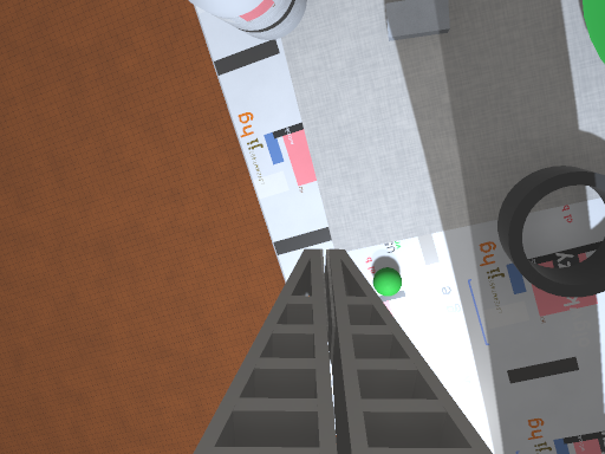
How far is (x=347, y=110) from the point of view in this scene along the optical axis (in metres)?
0.462

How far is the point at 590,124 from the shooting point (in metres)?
0.430

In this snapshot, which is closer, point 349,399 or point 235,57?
point 349,399

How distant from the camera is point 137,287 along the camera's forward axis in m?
1.484

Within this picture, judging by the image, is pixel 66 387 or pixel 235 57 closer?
pixel 235 57

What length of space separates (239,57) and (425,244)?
0.229 meters

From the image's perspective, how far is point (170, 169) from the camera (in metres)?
1.400

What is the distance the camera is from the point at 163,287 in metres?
1.470

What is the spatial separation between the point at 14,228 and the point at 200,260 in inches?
21.51

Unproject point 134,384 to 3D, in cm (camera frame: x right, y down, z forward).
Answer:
(-48.0, 45.0, 154.7)

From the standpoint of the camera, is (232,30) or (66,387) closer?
(232,30)

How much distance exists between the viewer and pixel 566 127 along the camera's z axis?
1.423ft

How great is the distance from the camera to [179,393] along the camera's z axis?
1.526m

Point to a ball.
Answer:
[386, 281]

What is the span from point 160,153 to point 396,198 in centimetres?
104.3

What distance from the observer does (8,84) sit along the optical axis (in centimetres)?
143.3

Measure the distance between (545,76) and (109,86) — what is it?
3.939 ft

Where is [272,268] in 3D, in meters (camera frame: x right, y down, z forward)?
(-0.078, 0.109, 1.404)

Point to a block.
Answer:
(417, 18)
